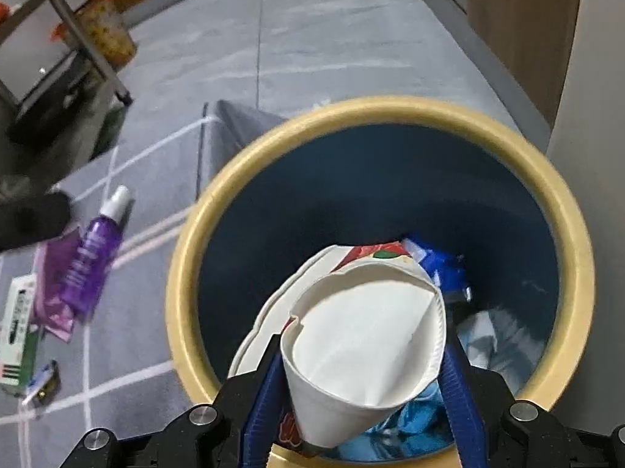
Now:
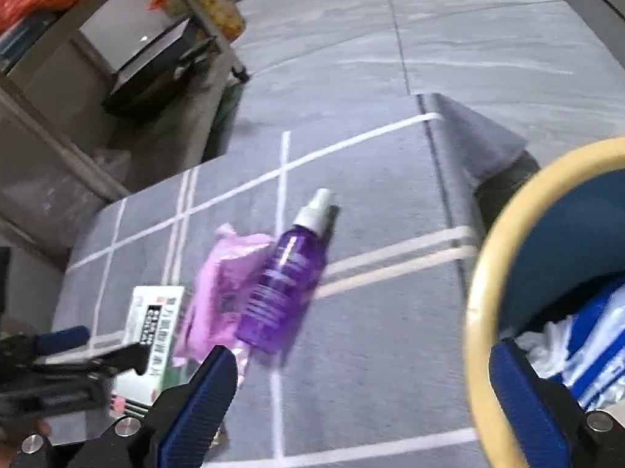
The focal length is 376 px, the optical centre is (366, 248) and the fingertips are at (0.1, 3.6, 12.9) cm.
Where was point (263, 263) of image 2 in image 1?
[76, 243]
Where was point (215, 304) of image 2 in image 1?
[47, 278]
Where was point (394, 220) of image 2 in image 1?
[165, 203]
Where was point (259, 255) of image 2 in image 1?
[73, 237]
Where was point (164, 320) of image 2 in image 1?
[26, 299]
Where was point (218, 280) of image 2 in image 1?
[48, 259]
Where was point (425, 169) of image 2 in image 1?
[192, 161]
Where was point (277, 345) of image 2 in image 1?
[86, 304]
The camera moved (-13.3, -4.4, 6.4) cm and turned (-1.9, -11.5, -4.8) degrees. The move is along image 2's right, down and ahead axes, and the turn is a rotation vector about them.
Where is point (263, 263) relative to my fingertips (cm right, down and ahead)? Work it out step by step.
Same point in image 1: (76, 243)
Lens distortion: too large to triangulate
Estimated depth: about 24.7 cm
Right of the camera = (x - centre x) * depth / focal length = (263 - 366) * 24.7 / 376 = -6.8 cm
Down from the camera = (y - centre y) * depth / focal length = (263 - 248) * 24.7 / 376 = 1.0 cm
From the fingertips = (right, down, depth) - fingertips = (-6.8, 1.0, 24.7) - (0.1, 3.6, 12.9) = (-6.9, -2.6, 11.8) cm
Would the fingertips close on that exact spot? no
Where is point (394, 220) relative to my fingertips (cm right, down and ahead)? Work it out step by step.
Same point in image 1: (165, 203)
Lens distortion: too large to triangulate
Estimated depth: about 26.7 cm
Right of the camera = (x - centre x) * depth / focal length = (394 - 366) * 26.7 / 376 = 2.0 cm
Down from the camera = (y - centre y) * depth / focal length = (220 - 248) * 26.7 / 376 = -2.0 cm
From the fingertips = (right, down, depth) - fingertips = (2.0, -2.0, 26.7) - (0.1, 3.6, 12.9) = (1.9, -5.6, 13.8) cm
Would the fingertips close on that exact spot? no
